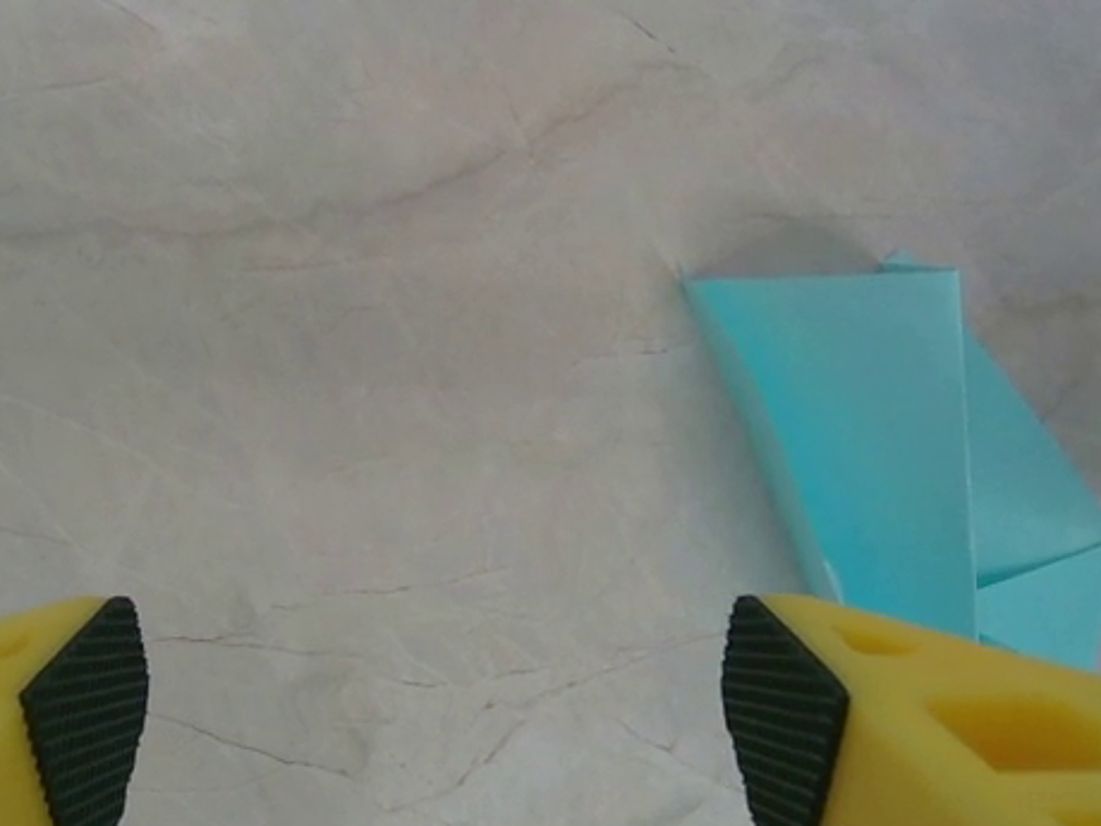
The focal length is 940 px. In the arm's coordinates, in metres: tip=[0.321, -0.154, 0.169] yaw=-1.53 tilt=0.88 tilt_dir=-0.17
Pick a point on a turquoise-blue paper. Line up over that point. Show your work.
Turquoise-blue paper: pixel (934, 508)
Spot straight below the gripper: (271, 671)
Offset right in the picture ≈ 0.180 m
Offset up in the picture ≈ 0.042 m
Picture right, in the arm's axes = (cos(yaw), sin(yaw)) = (cos(-1.53), sin(-1.53)) = (0.041, -0.999)
Picture up, in the arm's axes = (-sin(yaw), cos(yaw)) = (0.999, 0.041)
Move = offset right × picture right + offset up × picture up = 0.180 × (0.041, -0.999) + 0.042 × (0.999, 0.041) = (0.049, -0.178) m
Target = tip + move = (0.321, -0.154) + (0.049, -0.178) = (0.370, -0.332) m
Length of the move = √(0.049² + (-0.178)²) = 0.185 m
Lined up before the move (within 0.02 m)? 0.185 ≥ 0.02, so no
